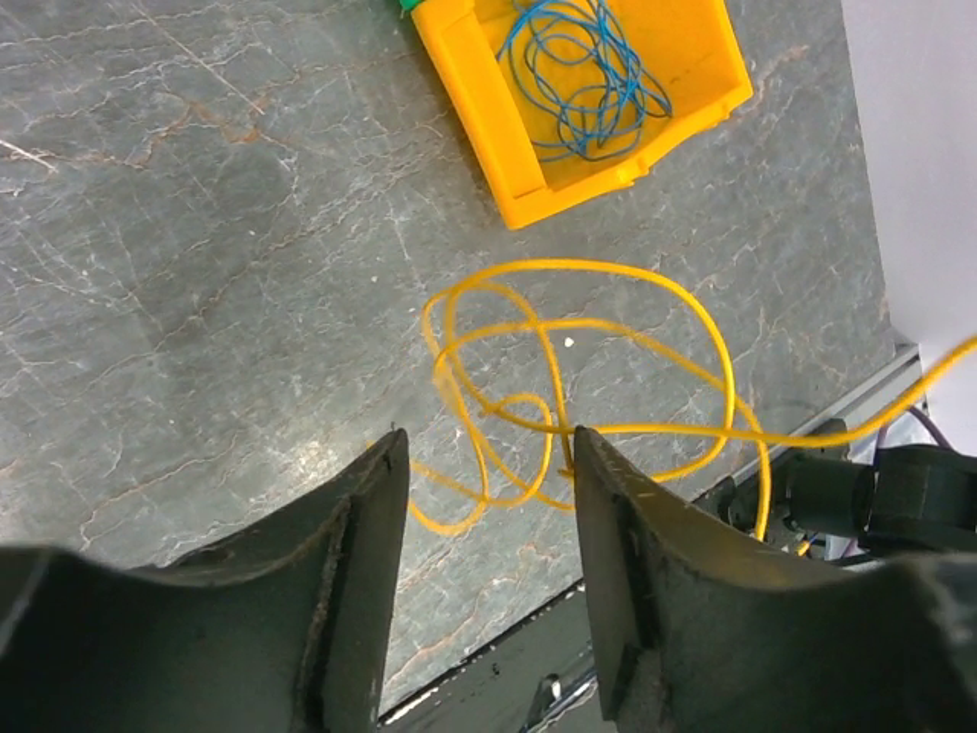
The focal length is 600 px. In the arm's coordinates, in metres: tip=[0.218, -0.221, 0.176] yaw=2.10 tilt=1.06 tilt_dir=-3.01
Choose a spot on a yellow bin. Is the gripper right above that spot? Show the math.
Yellow bin: at (683, 38)
Going straight down, the gripper lands at: (295, 428)
Gap right in the picture ~ 0.219 m
Gap up in the picture ~ 0.239 m
Picture right, in the arm's axes = (cos(yaw), sin(yaw)) = (cos(2.10), sin(2.10)) = (-0.505, 0.863)
Picture up, in the arm's axes = (-sin(yaw), cos(yaw)) = (-0.863, -0.505)
Move = gap right * picture right + gap up * picture up = 0.219 * (-0.505, 0.863) + 0.239 * (-0.863, -0.505) = (-0.317, 0.068) m
Target = tip + move = (0.218, -0.221) + (-0.317, 0.068) = (-0.099, -0.153) m
Length of the move = sqrt((-0.317)**2 + 0.068**2) = 0.324 m
Lined up (within 0.02 m)? 0.324 >= 0.02, so no
